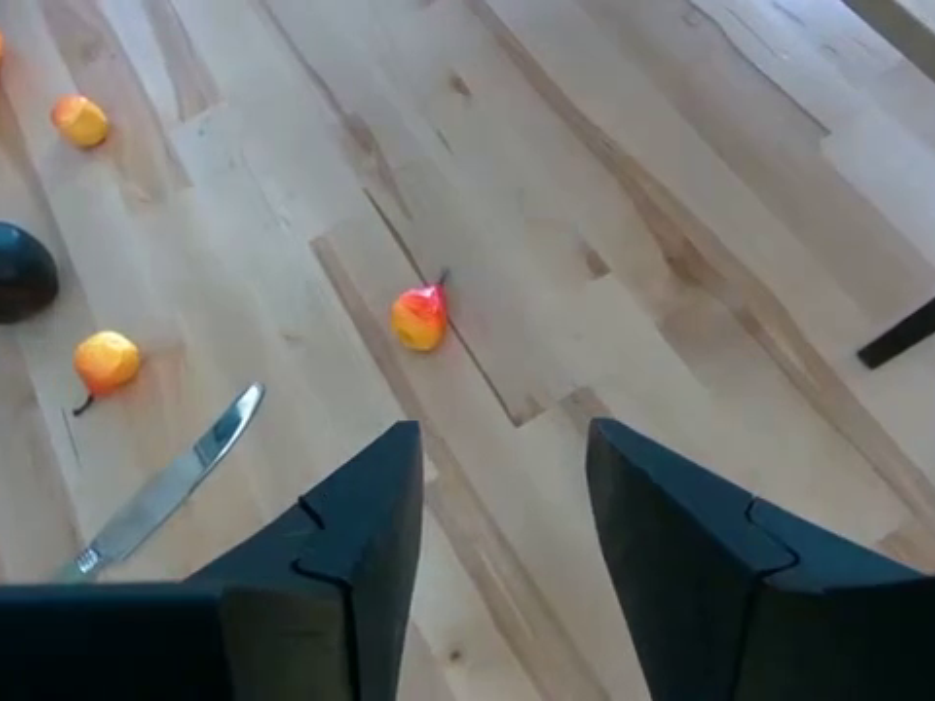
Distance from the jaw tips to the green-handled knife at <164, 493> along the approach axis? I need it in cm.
18.4 cm.
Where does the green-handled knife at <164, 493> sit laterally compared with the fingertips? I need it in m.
Left by 0.163 m.
